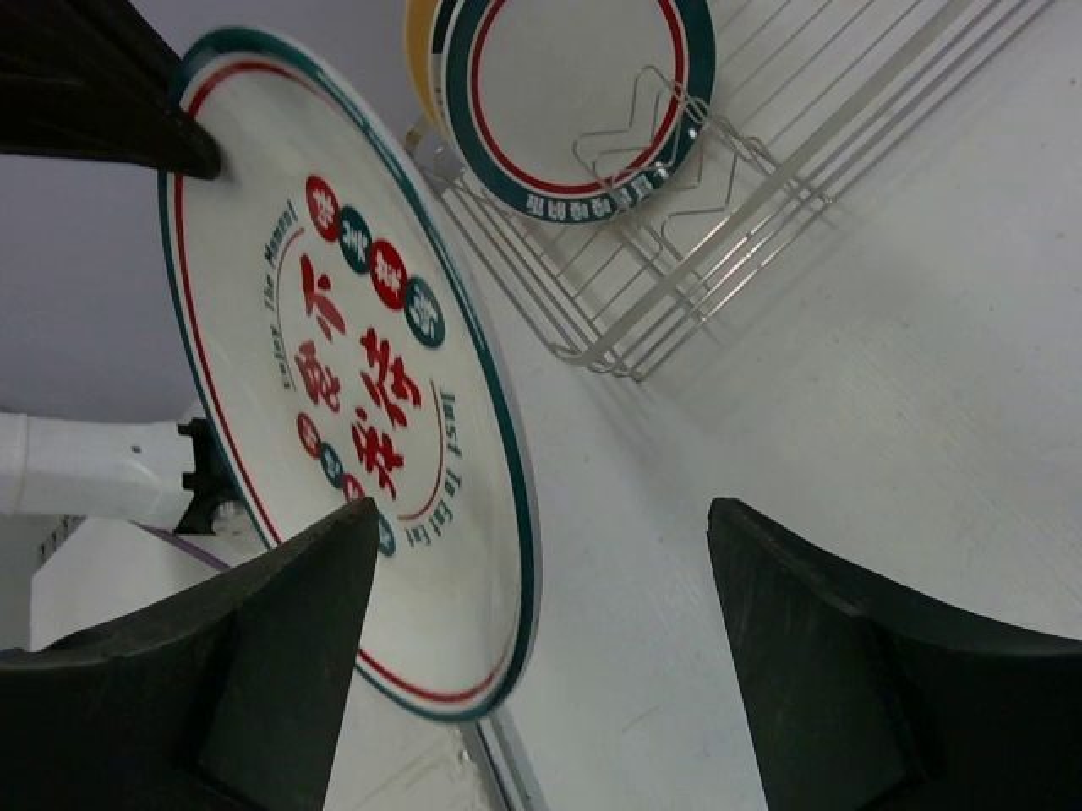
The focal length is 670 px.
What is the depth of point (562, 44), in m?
0.46
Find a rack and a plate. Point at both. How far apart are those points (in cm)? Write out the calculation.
Rack: pixel (824, 80), depth ≈ 48.1 cm
Plate: pixel (538, 75), depth ≈ 46.5 cm
Difference in the image plane ≈ 20.9 cm
Depth difference = 48.1 - 46.5 = 1.6 cm
Straight-line distance = √(difference in the image plane² + depth difference²) = √(20.9² + 1.6²) = 21.0 cm
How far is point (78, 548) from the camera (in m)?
0.87
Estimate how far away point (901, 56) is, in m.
0.44
